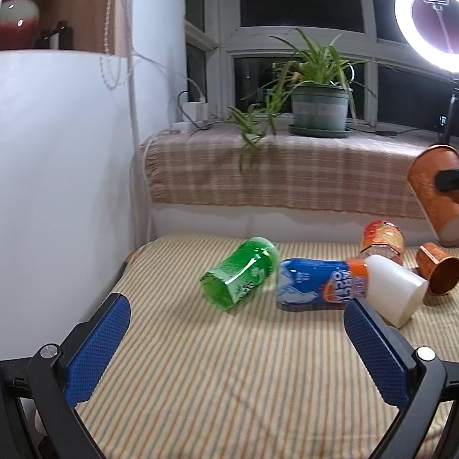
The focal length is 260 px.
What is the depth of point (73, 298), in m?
0.35
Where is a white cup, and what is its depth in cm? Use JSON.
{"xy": [395, 290], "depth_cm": 27.1}
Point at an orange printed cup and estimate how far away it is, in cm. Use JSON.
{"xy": [382, 240], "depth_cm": 34.2}
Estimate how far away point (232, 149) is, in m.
0.47
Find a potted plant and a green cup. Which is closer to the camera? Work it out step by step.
Potted plant: at (320, 100), depth ≈ 48.0 cm
Green cup: at (240, 272), depth ≈ 33.7 cm
Depths: 33.7 < 48.0
Closer: green cup
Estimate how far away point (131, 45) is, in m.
0.41
